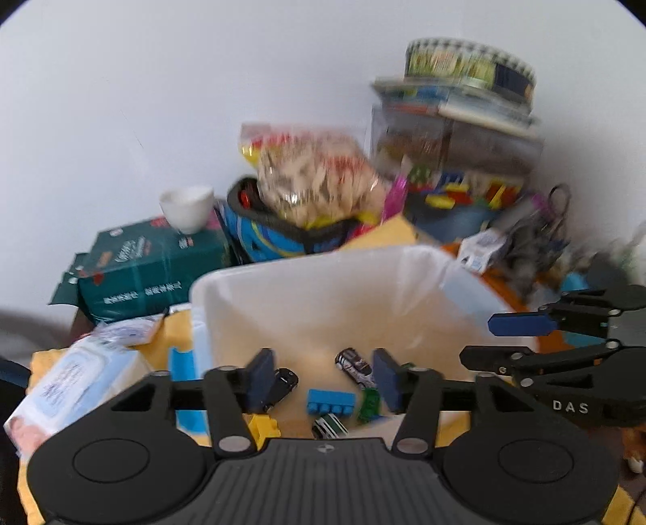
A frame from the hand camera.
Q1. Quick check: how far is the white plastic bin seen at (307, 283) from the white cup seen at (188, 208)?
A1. 26.4 cm

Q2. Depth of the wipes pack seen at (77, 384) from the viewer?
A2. 19.0 cm

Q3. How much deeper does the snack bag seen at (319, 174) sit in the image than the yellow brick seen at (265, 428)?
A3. 22.2 cm

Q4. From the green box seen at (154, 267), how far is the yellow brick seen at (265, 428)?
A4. 29.4 cm

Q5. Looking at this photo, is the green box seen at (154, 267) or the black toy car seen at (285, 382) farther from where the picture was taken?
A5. the green box

